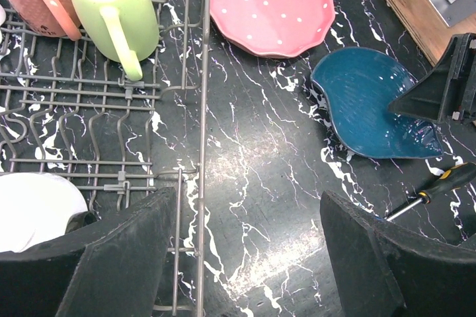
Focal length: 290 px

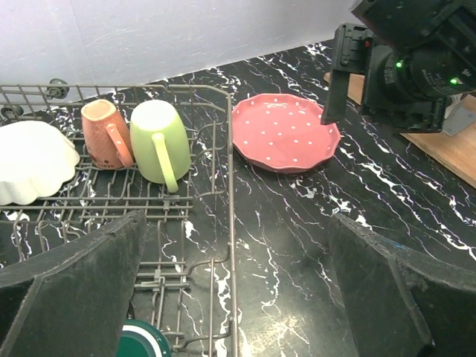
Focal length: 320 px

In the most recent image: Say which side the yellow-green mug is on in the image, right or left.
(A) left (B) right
(A)
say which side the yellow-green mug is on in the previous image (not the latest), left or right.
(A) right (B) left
(B)
